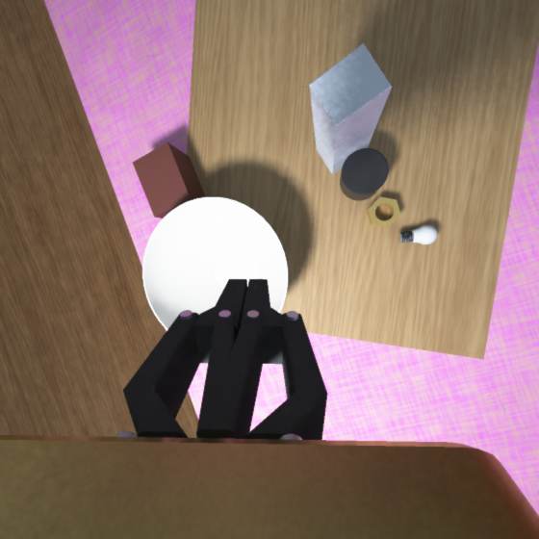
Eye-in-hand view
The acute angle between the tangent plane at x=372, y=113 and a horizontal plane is 90°.
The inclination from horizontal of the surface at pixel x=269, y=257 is 51°.
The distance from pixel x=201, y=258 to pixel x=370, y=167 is 23 cm.
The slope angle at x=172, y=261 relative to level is 60°.
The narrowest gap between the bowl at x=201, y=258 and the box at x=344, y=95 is 9 cm.
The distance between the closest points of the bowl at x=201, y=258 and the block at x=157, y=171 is 2 cm.
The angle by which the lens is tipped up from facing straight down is 13°.
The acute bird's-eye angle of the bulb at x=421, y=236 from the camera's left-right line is 6°.
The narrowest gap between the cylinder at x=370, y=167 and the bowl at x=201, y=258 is 10 cm.
